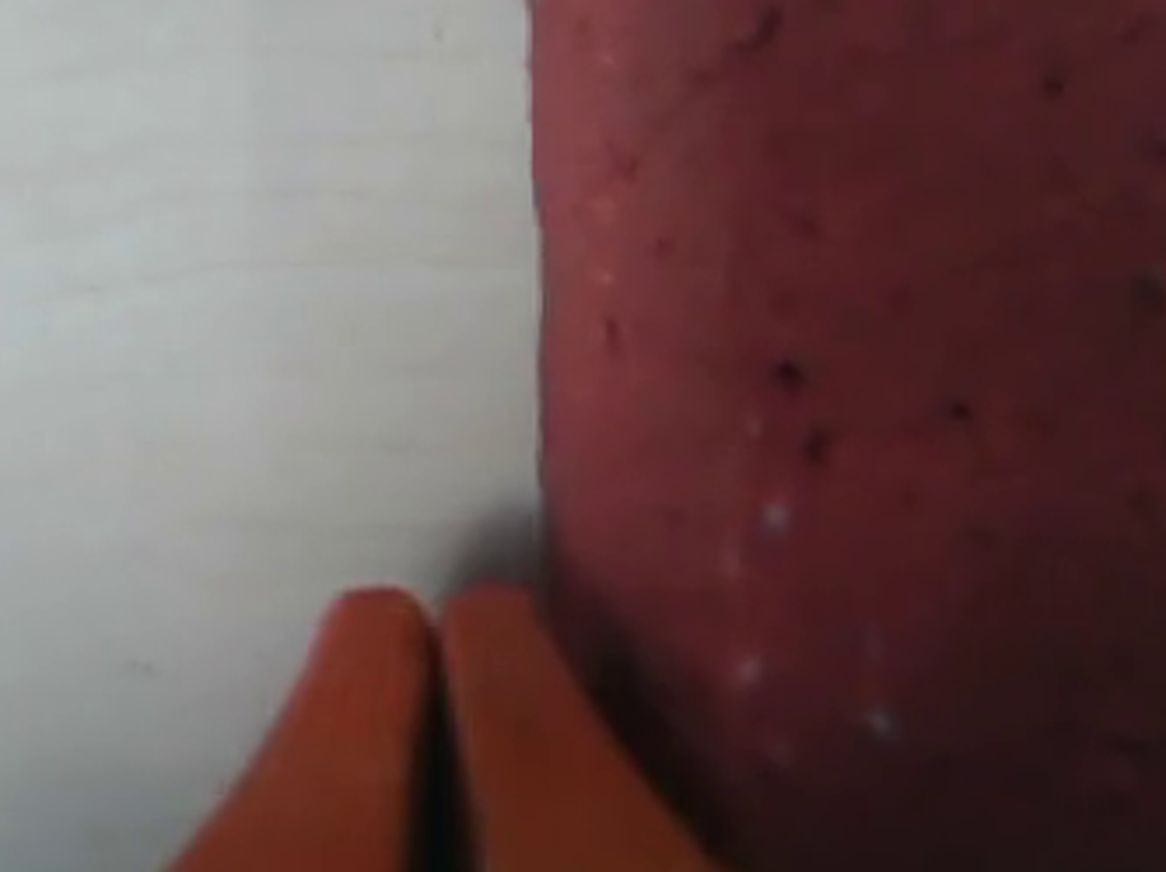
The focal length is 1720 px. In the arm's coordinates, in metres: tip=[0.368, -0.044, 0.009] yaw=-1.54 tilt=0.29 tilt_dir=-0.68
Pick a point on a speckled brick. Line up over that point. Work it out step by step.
Speckled brick: pixel (1038, 29)
Where the gripper would land: (394, 640)
Offset right in the picture ≈ 0.026 m
Offset up in the picture ≈ 0.048 m
Picture right, in the arm's axes = (cos(yaw), sin(yaw)) = (cos(-1.54), sin(-1.54)) = (0.031, -1.000)
Picture up, in the arm's axes = (-sin(yaw), cos(yaw)) = (1.000, 0.031)
Move = offset right · picture right + offset up · picture up = 0.026 · (0.031, -1.000) + 0.048 · (1.000, 0.031) = (0.049, -0.025) m
Target = tip + move = (0.368, -0.044) + (0.049, -0.025) = (0.417, -0.069) m
Distance to move = √(0.049² + (-0.025)²) = 0.055 m
Already lined up (within 0.02 m)? 0.055 ≥ 0.02, so no
